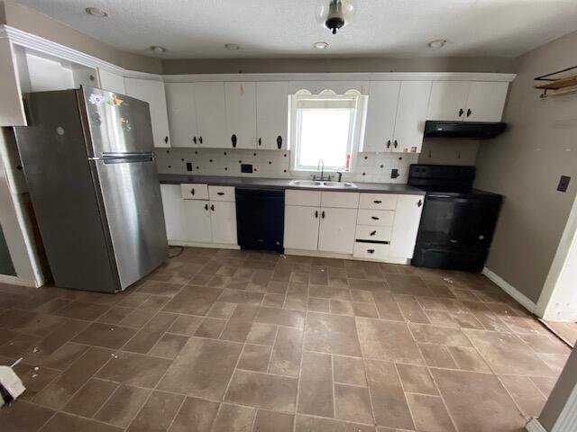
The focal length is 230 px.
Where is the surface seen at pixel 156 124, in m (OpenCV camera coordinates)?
(-1.72, -1.19, 3.01)

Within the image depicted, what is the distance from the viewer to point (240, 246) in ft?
10.3

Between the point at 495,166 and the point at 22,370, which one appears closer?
the point at 22,370

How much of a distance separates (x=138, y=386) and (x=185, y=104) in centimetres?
299

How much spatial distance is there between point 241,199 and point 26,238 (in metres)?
2.03

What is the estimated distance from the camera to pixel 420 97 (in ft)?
8.82

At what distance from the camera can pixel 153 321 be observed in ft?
6.12

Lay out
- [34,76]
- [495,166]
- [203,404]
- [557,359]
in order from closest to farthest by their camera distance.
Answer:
1. [203,404]
2. [557,359]
3. [34,76]
4. [495,166]

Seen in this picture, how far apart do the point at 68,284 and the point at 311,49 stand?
11.4 feet

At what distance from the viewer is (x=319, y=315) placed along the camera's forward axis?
199 cm

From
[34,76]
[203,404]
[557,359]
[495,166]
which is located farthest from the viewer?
[495,166]

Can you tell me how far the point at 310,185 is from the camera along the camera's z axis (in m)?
2.86

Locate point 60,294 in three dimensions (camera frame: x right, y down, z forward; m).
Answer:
(-2.13, 0.74, 2.16)

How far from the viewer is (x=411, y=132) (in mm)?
2789

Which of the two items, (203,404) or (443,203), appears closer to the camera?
(203,404)

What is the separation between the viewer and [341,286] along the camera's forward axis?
2.42 m

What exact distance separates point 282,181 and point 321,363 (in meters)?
2.18

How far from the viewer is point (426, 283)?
2.50 m

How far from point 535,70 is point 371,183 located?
1.87 metres

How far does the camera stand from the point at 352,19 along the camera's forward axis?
126cm

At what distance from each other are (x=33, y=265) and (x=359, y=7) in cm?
367

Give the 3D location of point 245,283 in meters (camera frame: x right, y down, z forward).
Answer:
(-0.45, 0.71, 2.43)
